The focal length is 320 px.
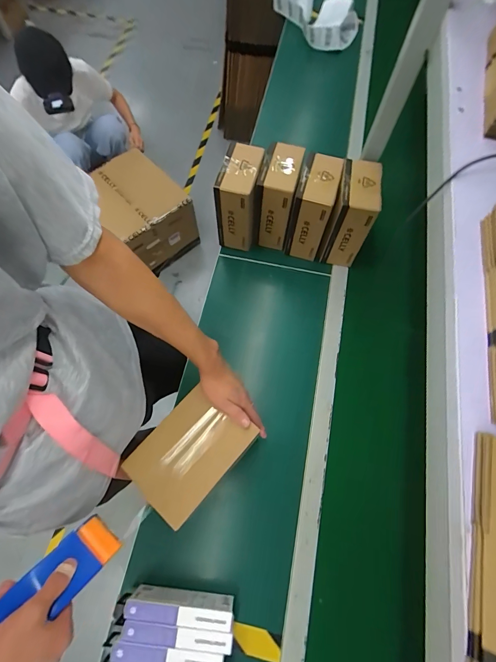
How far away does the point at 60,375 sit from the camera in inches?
16.04

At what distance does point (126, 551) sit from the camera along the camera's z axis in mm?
1364

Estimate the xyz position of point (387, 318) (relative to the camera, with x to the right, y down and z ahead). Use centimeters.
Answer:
(25.0, -2.3, 58.2)

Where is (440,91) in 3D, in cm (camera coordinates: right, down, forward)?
(32.7, -40.7, 55.1)

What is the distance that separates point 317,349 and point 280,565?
0.548 metres

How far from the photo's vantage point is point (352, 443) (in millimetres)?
648

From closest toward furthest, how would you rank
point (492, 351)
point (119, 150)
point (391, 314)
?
1. point (492, 351)
2. point (391, 314)
3. point (119, 150)

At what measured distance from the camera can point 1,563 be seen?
0.675 m

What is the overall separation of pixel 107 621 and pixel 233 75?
295.3 centimetres

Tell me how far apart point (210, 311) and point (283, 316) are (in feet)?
0.694

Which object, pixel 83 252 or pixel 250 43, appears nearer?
pixel 83 252

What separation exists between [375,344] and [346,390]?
0.124 meters

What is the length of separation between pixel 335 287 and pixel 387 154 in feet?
1.053

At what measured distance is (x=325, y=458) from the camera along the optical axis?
68.7 cm

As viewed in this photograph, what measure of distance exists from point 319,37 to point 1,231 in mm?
1532

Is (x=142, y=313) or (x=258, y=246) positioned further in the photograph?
(x=258, y=246)

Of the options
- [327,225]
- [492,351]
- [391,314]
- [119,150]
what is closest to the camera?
[492,351]

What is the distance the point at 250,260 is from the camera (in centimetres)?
87.4

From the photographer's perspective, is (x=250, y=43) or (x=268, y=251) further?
(x=250, y=43)

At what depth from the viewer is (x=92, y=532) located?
43.5 centimetres

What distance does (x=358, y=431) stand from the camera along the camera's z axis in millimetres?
641

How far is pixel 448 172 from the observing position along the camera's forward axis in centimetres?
36.4

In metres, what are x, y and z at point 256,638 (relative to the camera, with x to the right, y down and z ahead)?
(0.014, 0.542, 0.572)
